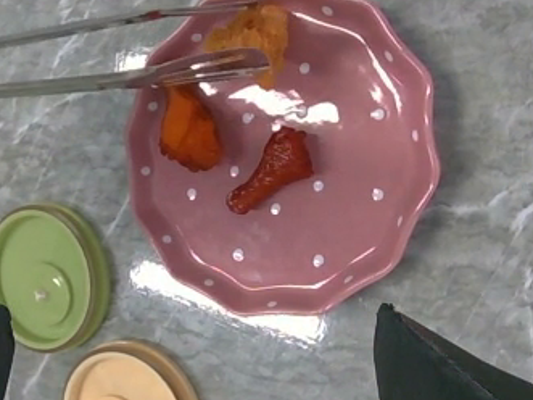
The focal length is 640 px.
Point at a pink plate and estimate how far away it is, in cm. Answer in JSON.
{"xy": [351, 86], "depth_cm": 35.6}
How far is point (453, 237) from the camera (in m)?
0.35
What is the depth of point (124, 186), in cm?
44.6
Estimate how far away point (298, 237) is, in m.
0.38
